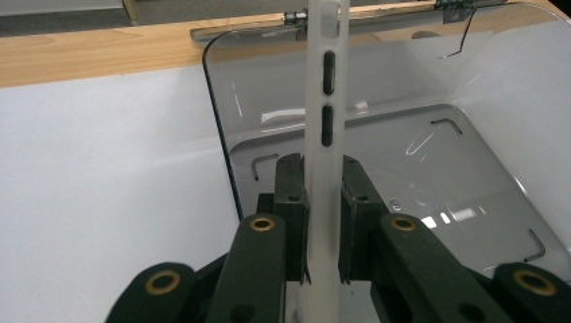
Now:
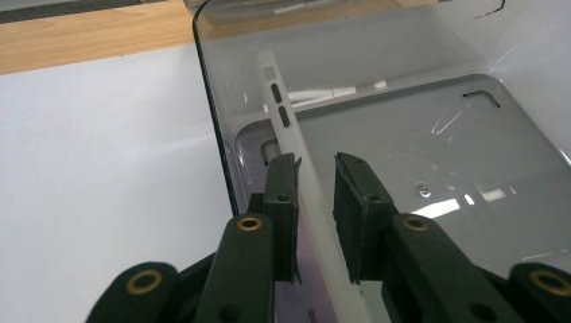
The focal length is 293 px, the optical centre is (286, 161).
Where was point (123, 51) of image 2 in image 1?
[122, 69]
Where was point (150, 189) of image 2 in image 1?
[147, 199]
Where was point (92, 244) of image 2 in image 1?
[90, 250]
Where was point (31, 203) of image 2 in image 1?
[31, 211]
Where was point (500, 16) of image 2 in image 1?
[463, 54]
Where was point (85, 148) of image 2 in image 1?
[85, 160]
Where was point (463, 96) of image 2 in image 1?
[431, 123]
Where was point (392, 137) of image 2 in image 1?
[369, 158]
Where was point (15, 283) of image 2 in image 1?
[14, 286]
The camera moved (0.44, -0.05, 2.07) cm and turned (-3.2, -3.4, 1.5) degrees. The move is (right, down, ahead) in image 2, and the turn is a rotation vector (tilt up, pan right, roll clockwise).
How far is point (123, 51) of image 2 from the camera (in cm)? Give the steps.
Match in image 1: (122, 69)
Lens distortion: small
With the camera's turn undone = (122, 69) rotated by (3.2, 3.4, -1.5) degrees = (139, 58)
Shift in x = 139 - 123 = 16 px
Pixels from centre = 139 - 286 = -147 px
Depth = (focal length * move right - pixels from centre * move ahead) / shift = (293 * 0.44 - (-147) * 2.07) / 16 = (128.92 - (-304.29)) / 16 = 433.21 / 16 = 27.1 cm
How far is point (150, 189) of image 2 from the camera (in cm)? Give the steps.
Match in image 1: (147, 199)
Lens distortion: small
With the camera's turn undone = (147, 199) rotated by (3.2, 3.4, -1.5) degrees = (169, 185)
Shift in x = 169 - 150 = 19 px
Pixels from centre = 169 - 286 = -117 px
Depth = (focal length * move right - pixels from centre * move ahead) / shift = (293 * 0.44 - (-117) * 2.07) / 19 = (128.92 - (-242.19)) / 19 = 371.11 / 19 = 19.5 cm
